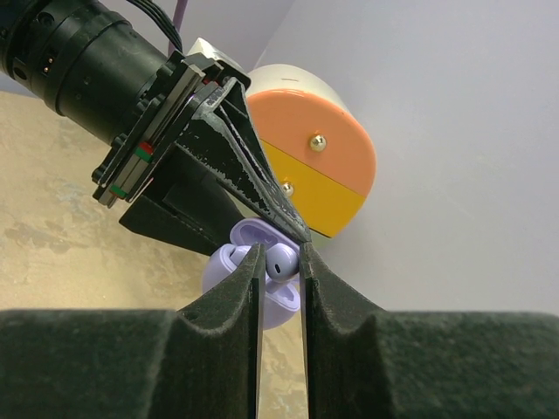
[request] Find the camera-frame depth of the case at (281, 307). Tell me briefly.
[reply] The depth of the case at (281, 307) is 15.8 centimeters.
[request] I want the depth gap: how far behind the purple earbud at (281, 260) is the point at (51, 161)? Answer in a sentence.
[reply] The distance from the camera to the point at (51, 161) exceeds that to the purple earbud at (281, 260) by 29.8 centimeters.
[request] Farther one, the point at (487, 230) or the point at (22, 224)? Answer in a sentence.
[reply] From the camera's viewpoint, the farther of the point at (487, 230) and the point at (22, 224) is the point at (487, 230).
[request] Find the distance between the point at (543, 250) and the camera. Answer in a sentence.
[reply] The camera is separated from the point at (543, 250) by 42.2 centimeters.
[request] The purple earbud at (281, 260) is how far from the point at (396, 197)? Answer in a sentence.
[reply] The 3D distance between the point at (396, 197) and the purple earbud at (281, 260) comes to 44.0 centimeters.
